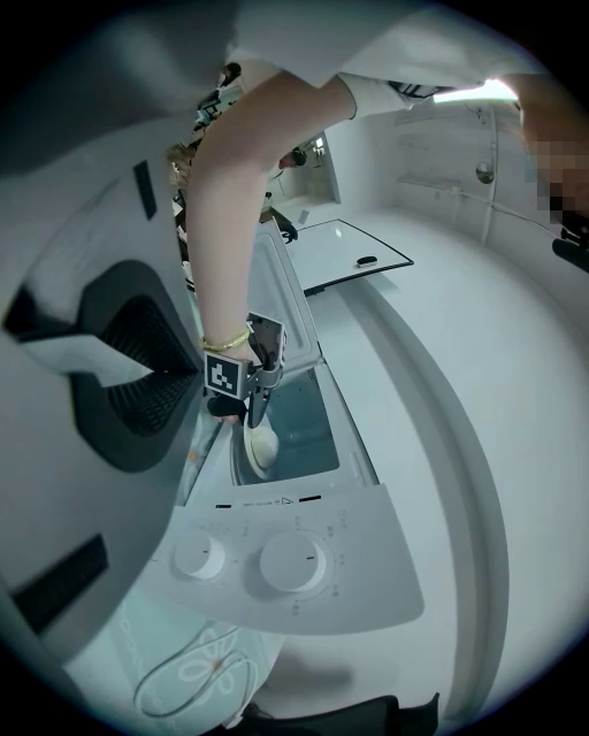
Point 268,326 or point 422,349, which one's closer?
That would be point 268,326.
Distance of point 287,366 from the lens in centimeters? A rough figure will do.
It's roughly 44 cm from the lens.
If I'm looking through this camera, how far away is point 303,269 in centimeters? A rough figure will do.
It's about 105 cm away.
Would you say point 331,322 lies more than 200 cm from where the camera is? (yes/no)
no
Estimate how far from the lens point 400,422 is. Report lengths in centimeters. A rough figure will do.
It's roughly 70 cm from the lens.
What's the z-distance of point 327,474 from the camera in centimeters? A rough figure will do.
Approximately 17 cm.
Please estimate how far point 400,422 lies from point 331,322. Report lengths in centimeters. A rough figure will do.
~75 cm
